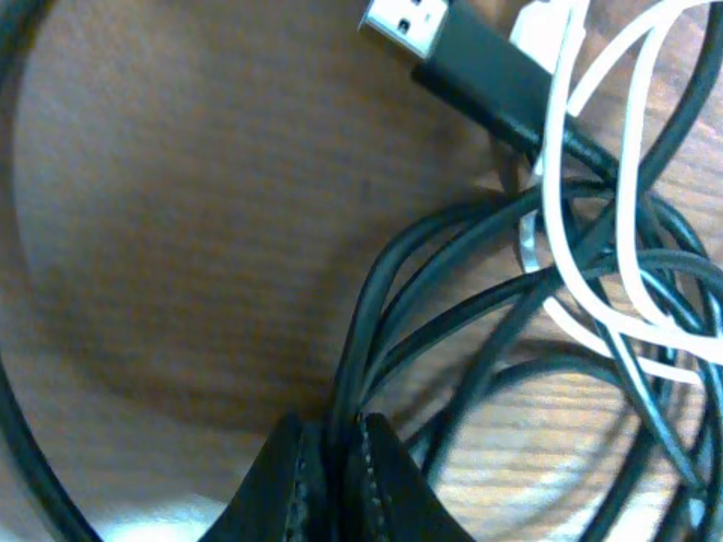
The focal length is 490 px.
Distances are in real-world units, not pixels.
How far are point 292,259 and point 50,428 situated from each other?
52 millimetres

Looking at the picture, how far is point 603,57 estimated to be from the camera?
0.11m

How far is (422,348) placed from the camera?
10.3 centimetres

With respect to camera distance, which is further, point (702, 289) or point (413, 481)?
point (702, 289)

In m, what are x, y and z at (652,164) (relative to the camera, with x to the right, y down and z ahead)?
(0.063, -0.023, 0.109)

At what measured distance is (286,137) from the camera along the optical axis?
0.301 feet

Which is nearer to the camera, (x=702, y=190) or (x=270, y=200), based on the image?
(x=270, y=200)

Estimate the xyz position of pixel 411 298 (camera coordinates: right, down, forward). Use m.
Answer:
(0.010, 0.006, 0.100)

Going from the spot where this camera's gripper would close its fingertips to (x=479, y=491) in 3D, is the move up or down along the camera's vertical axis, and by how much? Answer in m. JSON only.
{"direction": "down", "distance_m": 0.020}

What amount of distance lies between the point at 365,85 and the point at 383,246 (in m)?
0.03

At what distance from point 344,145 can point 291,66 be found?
0.69 inches

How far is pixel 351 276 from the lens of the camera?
0.10 metres

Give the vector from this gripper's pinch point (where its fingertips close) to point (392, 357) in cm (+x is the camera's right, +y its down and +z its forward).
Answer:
(1.3, -1.6, 0.7)

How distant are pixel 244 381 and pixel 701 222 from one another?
0.13m

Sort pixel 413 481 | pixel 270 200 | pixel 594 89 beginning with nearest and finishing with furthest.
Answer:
pixel 413 481 → pixel 270 200 → pixel 594 89

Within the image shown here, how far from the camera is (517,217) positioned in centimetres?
10.3

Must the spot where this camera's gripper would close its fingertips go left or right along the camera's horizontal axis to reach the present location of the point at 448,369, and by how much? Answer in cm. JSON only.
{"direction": "right", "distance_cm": 2.6}

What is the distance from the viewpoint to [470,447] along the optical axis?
11.7 centimetres

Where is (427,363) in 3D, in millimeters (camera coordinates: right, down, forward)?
(14, 20, 108)

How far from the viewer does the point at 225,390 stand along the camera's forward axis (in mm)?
93

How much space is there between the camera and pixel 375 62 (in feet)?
0.32

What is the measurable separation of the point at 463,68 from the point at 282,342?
64 mm

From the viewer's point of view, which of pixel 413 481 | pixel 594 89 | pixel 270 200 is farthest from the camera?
pixel 594 89

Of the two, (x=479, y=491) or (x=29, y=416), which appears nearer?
(x=29, y=416)

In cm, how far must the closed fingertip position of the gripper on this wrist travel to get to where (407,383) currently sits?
2.2

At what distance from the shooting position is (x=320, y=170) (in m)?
0.10
